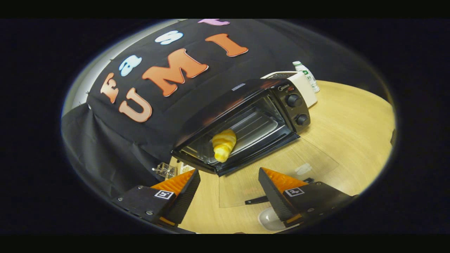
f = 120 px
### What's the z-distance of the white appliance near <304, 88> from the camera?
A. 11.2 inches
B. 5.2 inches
A

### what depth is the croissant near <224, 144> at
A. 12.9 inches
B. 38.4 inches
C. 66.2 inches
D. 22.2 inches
A

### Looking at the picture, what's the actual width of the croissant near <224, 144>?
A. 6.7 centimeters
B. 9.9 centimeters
A

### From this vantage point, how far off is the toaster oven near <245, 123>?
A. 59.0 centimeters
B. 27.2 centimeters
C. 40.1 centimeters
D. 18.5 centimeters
C

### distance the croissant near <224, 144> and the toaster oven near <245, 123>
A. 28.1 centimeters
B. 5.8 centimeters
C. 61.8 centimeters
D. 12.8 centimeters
D

